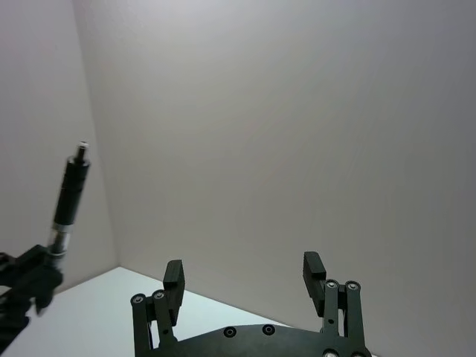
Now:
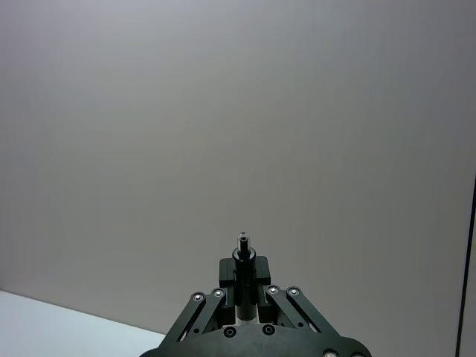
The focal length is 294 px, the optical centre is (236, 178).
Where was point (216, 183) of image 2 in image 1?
[274, 175]
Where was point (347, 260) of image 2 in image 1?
[403, 244]
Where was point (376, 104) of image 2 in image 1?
[420, 88]
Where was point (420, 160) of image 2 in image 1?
[473, 139]
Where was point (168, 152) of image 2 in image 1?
[234, 150]
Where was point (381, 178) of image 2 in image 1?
[432, 161]
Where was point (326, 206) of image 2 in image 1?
[376, 191]
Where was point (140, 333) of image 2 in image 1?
[219, 307]
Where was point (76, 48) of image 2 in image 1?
[160, 73]
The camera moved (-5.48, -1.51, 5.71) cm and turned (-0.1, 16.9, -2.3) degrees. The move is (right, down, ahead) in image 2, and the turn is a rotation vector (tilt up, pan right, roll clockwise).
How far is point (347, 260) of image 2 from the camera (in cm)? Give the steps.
Match in image 1: (403, 244)
Lens distortion: small
Corrected for the turn = (403, 244) rotated by (0.1, -16.9, 2.3) degrees = (300, 241)
Disparity in x = 300 - 347 = -47 px
Pixels from centre = 300 - 236 = 64 px
Depth = (focal length * move right - pixels from centre * move ahead) / disparity = (294 * (-5.48) - 64 * 5.71) / (-47) = (-1611.12 - 365.44) / (-47) = -1976.56 / (-47) = 42.1 cm
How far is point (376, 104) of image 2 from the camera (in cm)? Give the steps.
Match in image 1: (420, 88)
Lens distortion: small
Corrected for the turn = (420, 88) rotated by (0.1, -16.9, 2.3) degrees = (319, 103)
Disparity in x = 319 - 376 = -57 px
Pixels from centre = 319 - 236 = 83 px
Depth = (focal length * move right - pixels from centre * move ahead) / disparity = (294 * (-5.48) - 83 * 5.71) / (-57) = (-1611.12 - 473.93) / (-57) = -2085.05 / (-57) = 36.6 cm
